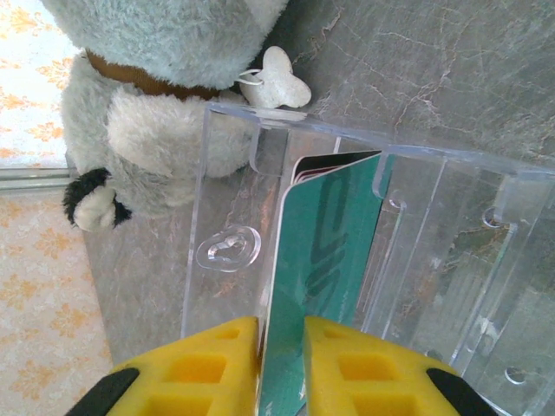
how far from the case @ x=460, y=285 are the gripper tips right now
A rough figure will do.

4 in

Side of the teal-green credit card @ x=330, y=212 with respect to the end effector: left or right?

right

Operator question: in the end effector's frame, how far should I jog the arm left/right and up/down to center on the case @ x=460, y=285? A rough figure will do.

right 3 in; down 1 in

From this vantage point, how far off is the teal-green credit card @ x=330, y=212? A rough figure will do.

3 in

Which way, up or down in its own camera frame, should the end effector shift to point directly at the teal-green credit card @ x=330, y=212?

up

